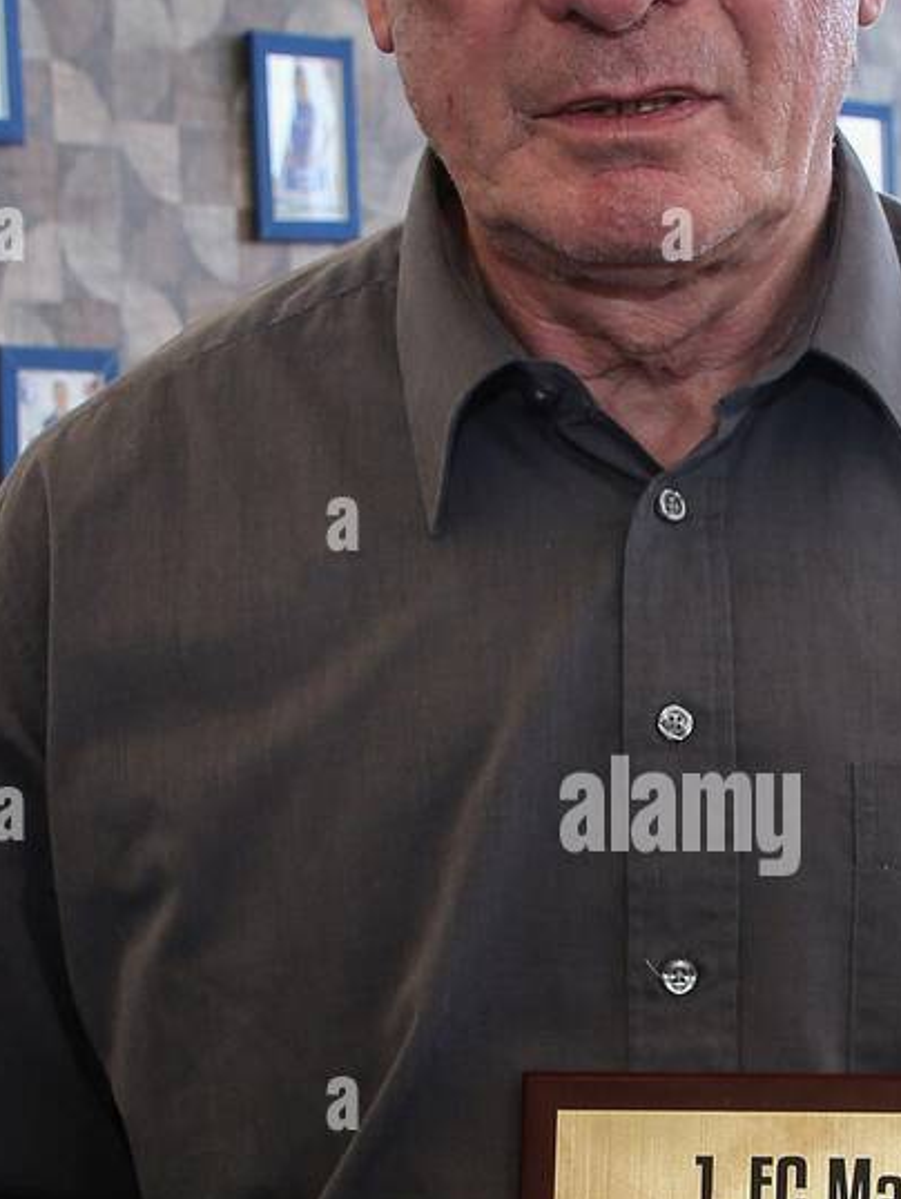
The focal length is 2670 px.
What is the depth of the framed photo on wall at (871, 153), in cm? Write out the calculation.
Opposite edges: (880, 103), (880, 195)
Real span ≈ 14.8 cm
Span in pixels = 195 - 103 = 92 px
Depth = focal length × real span / span in pixels = 2670 × 14.8 / 92 = 429.5 cm
